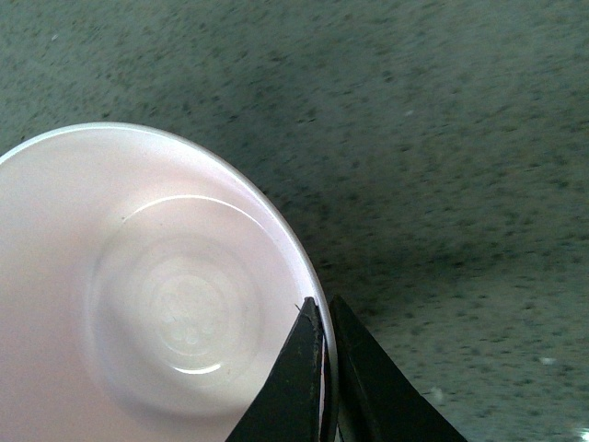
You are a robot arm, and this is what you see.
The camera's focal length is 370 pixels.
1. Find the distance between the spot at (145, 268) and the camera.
The depth is 0.140 meters.
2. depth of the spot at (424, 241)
Close to 0.137 meters.
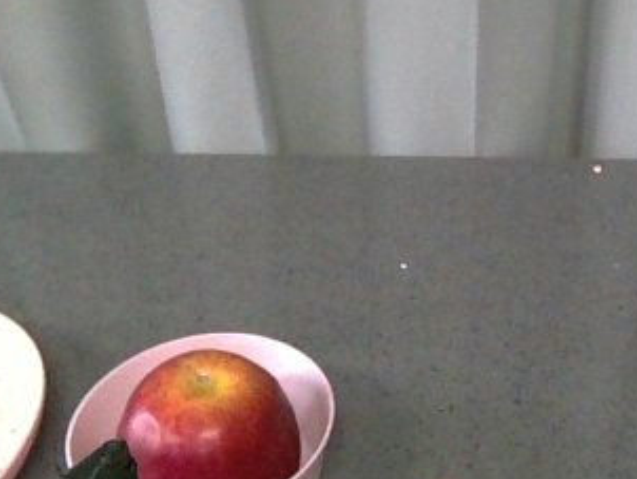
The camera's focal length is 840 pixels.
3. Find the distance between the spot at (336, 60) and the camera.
The depth is 0.703 meters.
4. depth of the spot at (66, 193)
Close to 0.707 meters.
